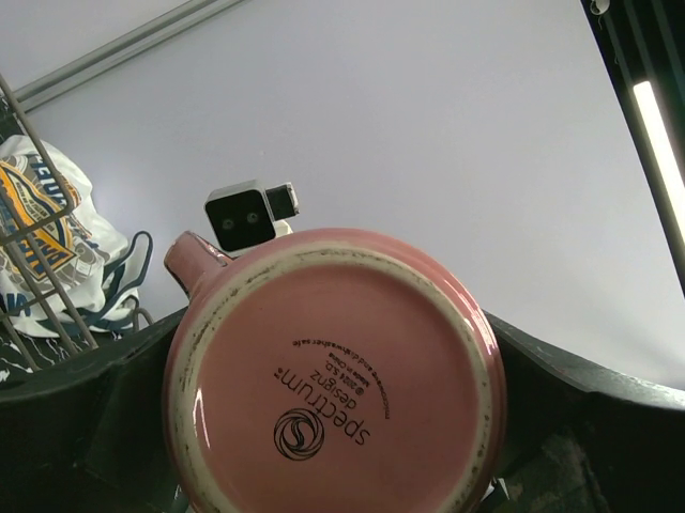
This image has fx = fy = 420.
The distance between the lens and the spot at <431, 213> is 758 millimeters.
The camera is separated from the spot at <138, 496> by 93 millimeters.
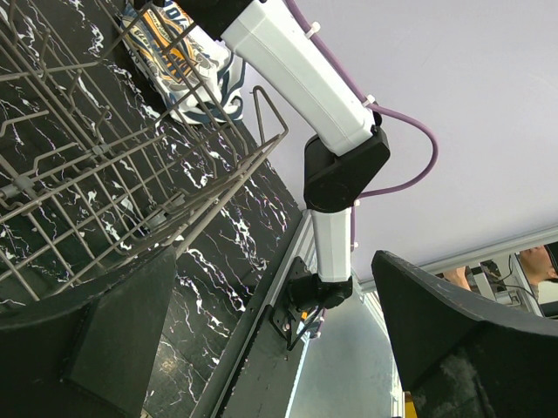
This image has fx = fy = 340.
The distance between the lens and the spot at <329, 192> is 414 millimeters.
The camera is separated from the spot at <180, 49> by 580 millimeters.
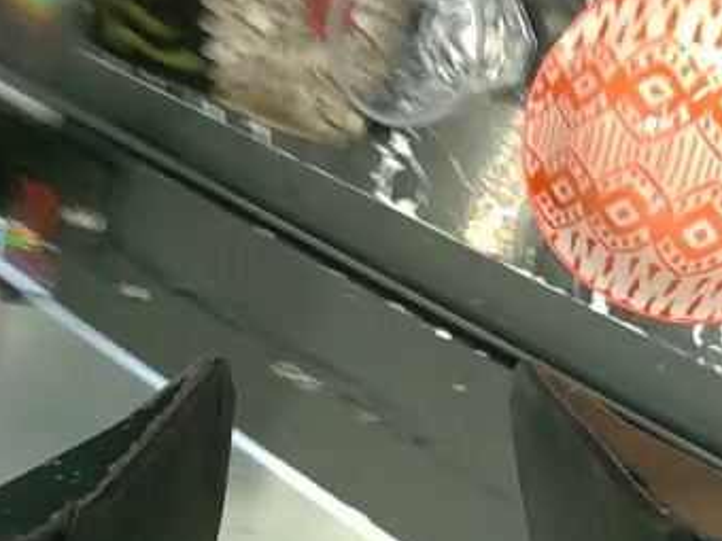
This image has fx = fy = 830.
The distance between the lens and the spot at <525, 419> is 136 millimeters.
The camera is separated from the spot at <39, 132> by 519 millimeters.
